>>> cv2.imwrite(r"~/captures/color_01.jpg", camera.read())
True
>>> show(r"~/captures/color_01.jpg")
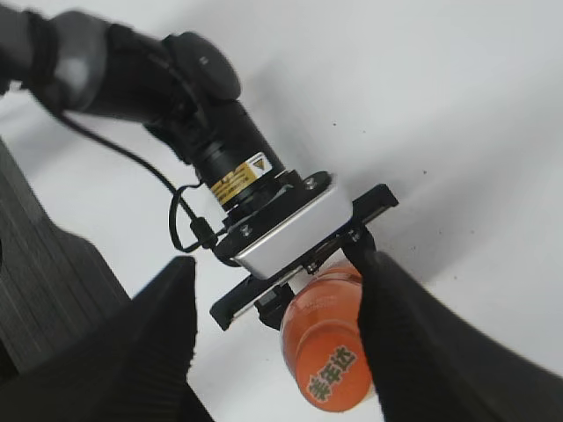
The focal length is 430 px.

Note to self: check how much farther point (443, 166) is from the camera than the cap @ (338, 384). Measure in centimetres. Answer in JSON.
{"result_cm": 24}

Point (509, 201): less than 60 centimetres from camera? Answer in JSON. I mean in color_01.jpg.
{"result": true}

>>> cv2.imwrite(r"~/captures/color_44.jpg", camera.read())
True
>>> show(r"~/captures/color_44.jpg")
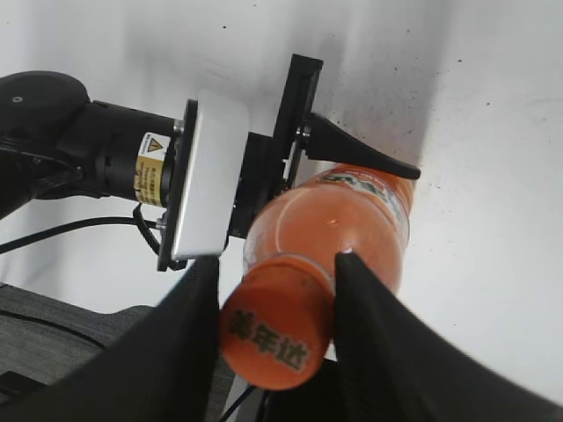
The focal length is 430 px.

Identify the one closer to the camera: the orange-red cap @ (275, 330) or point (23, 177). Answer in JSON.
{"result": "orange-red cap @ (275, 330)"}

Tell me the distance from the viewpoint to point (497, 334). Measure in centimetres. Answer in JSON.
{"result_cm": 33}

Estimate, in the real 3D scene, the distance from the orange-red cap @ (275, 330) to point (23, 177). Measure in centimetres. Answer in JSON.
{"result_cm": 19}

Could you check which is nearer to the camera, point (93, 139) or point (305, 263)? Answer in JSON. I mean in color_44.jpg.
{"result": "point (305, 263)"}

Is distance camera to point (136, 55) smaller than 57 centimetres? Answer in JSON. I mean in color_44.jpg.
{"result": true}

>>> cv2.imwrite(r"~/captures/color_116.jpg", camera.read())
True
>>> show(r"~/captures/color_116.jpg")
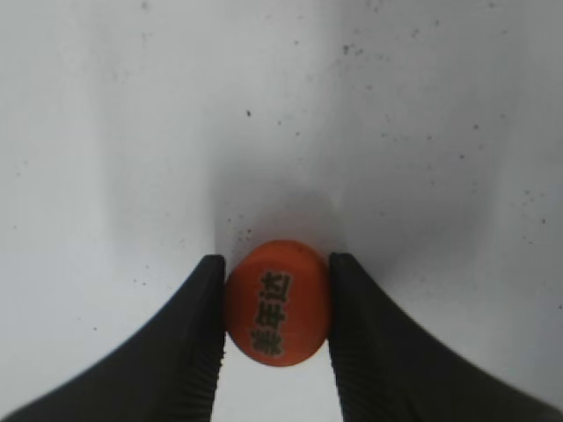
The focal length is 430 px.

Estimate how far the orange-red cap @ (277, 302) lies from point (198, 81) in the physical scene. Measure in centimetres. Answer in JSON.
{"result_cm": 6}

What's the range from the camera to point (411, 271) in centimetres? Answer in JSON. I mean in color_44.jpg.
{"result_cm": 34}

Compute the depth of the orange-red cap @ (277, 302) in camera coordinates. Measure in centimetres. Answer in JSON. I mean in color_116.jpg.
{"result_cm": 11}

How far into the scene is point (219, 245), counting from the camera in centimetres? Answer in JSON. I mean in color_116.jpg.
{"result_cm": 13}

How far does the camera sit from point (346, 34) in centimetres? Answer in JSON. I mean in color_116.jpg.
{"result_cm": 11}

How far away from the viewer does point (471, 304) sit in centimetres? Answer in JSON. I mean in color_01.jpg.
{"result_cm": 38}

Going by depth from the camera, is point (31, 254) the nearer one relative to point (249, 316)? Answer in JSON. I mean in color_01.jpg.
{"result": false}

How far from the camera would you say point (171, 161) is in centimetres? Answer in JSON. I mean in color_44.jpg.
{"result_cm": 25}

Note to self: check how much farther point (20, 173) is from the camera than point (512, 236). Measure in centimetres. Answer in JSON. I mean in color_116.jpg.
{"result_cm": 3}

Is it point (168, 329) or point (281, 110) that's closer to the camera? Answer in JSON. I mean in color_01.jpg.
{"result": "point (168, 329)"}

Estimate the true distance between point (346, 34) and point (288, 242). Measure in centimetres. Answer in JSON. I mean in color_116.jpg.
{"result_cm": 6}

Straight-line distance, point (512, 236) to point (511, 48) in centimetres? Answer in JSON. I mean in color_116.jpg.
{"result_cm": 5}

